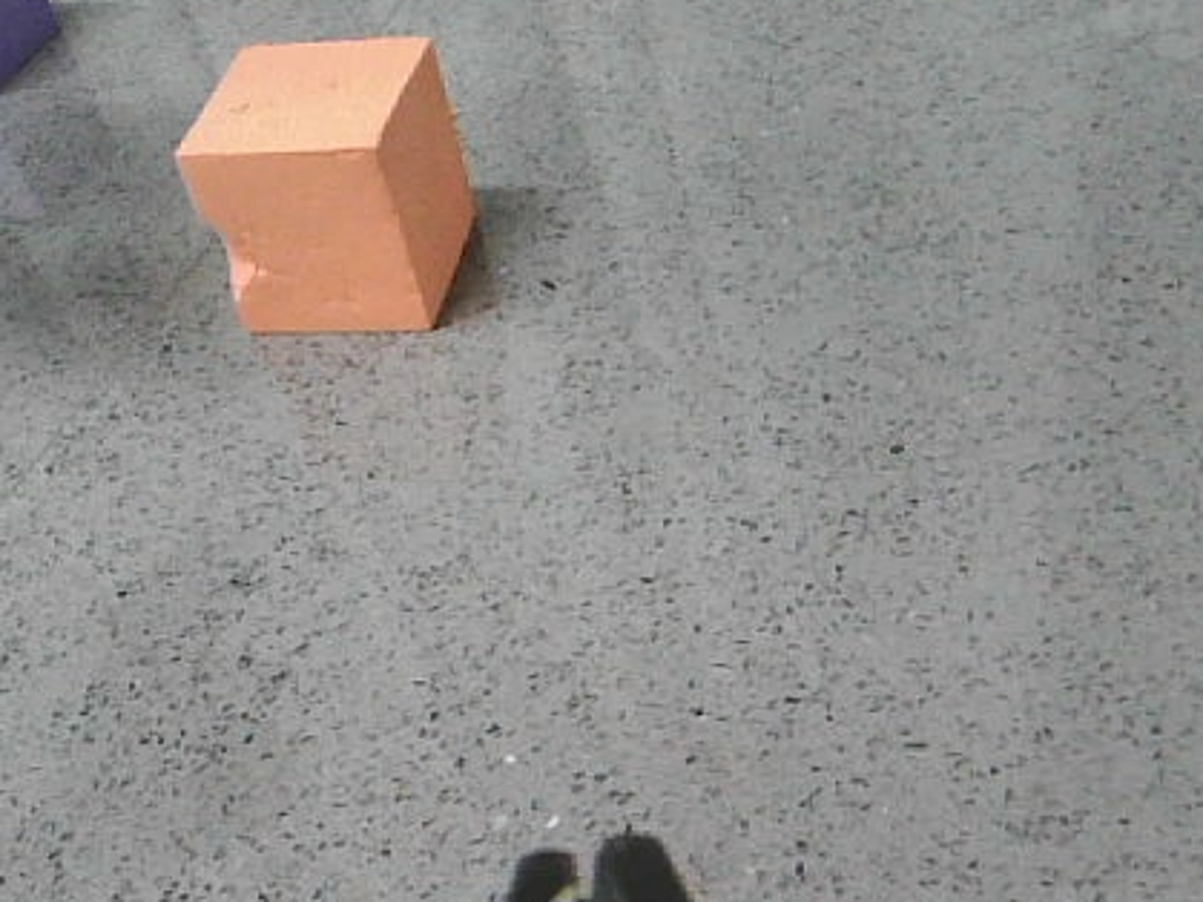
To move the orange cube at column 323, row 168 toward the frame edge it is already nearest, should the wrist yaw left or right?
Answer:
right
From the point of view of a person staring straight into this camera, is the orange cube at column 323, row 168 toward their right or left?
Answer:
right
